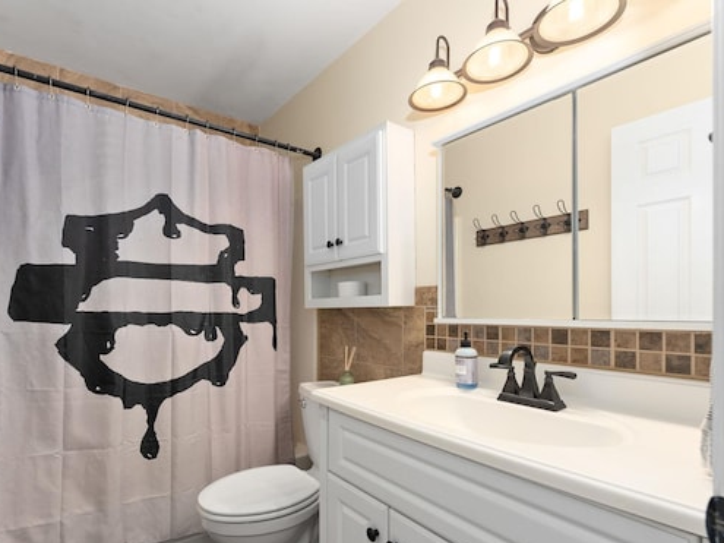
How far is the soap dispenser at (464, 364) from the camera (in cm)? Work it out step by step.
Edge pixels: (466, 331), (466, 389)
True size ≈ 19.3 cm
Size in pixels = 389 - 331 = 58 px
Focal length ≈ 380 px
Distance = focal length × true size / size in pixels = 380 × 19.3 / 58 = 126.4 cm
